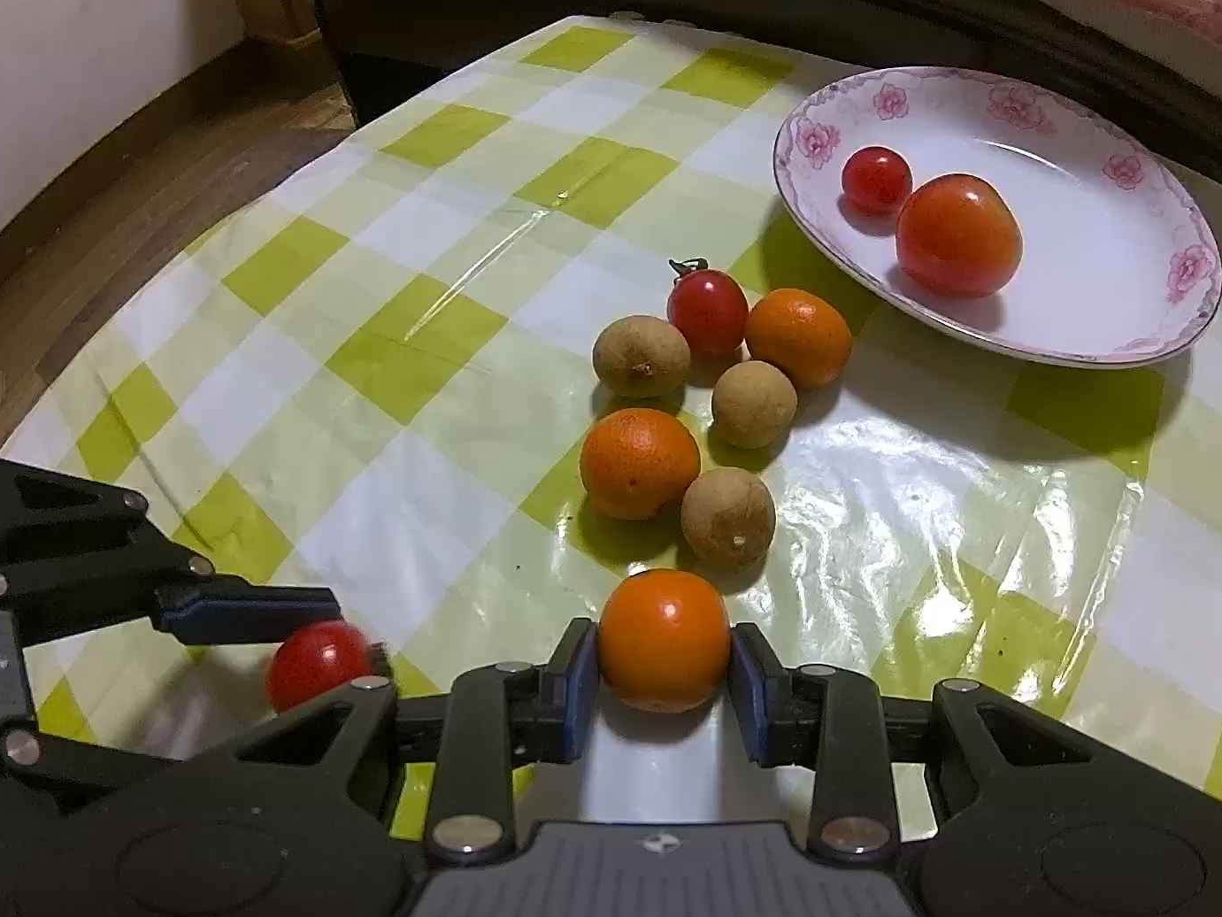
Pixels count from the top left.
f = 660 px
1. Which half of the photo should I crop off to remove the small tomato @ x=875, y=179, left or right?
Right.
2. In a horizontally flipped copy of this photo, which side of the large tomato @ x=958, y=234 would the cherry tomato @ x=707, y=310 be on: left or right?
Right.
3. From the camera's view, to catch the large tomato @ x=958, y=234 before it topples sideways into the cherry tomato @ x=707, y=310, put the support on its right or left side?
Left.
